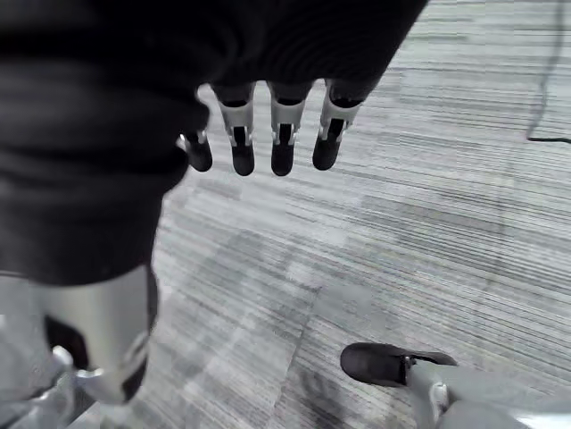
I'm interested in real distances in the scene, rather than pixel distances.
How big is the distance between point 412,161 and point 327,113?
0.528 metres

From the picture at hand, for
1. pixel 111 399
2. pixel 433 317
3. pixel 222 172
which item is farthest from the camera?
pixel 222 172

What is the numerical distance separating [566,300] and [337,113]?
0.534 metres

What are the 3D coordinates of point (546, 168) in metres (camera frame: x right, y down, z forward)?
(0.490, -0.114, 0.510)

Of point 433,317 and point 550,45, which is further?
point 550,45

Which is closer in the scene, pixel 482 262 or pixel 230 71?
pixel 230 71

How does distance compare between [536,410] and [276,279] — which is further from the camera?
[276,279]

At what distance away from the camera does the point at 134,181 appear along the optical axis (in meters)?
0.064

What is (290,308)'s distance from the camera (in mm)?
566

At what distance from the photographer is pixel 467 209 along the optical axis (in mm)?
524

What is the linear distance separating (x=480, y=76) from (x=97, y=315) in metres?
0.826

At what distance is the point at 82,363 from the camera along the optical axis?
0.089 m

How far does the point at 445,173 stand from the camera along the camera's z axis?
56.3cm

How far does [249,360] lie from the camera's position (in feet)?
1.854

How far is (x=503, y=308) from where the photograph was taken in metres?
0.451

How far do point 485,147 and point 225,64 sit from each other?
2.186ft

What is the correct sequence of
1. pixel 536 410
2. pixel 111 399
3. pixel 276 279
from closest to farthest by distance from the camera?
pixel 111 399
pixel 536 410
pixel 276 279

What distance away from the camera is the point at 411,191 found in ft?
1.859

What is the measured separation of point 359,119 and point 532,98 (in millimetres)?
343

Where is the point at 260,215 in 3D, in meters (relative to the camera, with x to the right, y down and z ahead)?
(-0.046, -0.035, 0.669)

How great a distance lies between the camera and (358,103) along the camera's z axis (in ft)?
0.422

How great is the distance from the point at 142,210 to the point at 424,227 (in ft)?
1.821

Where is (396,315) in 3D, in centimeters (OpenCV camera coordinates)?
(20.8, 14.9, 49.5)
